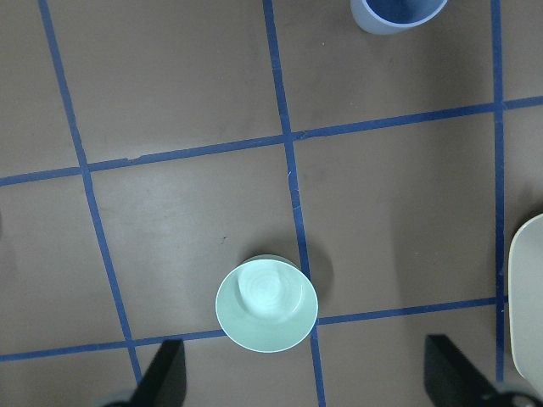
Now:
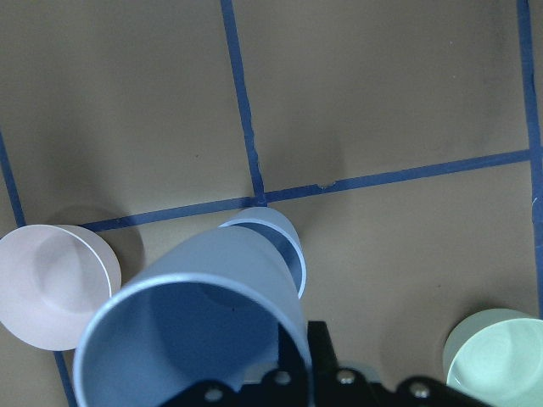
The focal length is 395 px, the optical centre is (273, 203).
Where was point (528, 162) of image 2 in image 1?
[282, 144]
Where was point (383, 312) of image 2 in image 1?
[184, 257]
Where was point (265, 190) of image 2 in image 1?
[88, 162]
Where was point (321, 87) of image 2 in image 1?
[123, 82]
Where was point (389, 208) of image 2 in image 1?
[183, 177]
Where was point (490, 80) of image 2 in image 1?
[250, 80]
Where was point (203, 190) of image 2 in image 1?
[39, 160]
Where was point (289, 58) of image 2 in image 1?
[97, 59]
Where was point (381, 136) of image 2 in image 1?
[172, 122]
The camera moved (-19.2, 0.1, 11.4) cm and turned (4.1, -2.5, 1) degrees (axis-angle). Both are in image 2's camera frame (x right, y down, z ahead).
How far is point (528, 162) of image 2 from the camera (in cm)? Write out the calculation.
Same point in image 1: (282, 144)
Lens distortion: small
Without the rotation = (282, 144) rotated by (-4.1, 2.5, -1) degrees = (298, 172)
Disparity in x = 298 − 528 = -230 px
Pixels from centre = 298 − 273 = 25 px
Depth = (focal length × move right − pixels from centre × move ahead) ÷ disparity = (395 × (-19.2) − 25 × 11.4) ÷ (-230) = (-7584 − 285) ÷ (-230) = -7869 ÷ (-230) = 34.2 cm
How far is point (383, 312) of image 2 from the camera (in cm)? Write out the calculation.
Same point in image 1: (184, 257)
Lens distortion: small
Without the rotation = (184, 257) rotated by (-4.1, 2.5, -1) degrees = (202, 287)
Disparity in x = 202 − 383 = -181 px
Pixels from centre = 202 − 273 = -71 px
Depth = (focal length × move right − pixels from centre × move ahead) ÷ disparity = (395 × (-19.2) − (-71) × 11.4) ÷ (-181) = (-7584 − (-809.4)) ÷ (-181) = -6774.6 ÷ (-181) = 37.4 cm
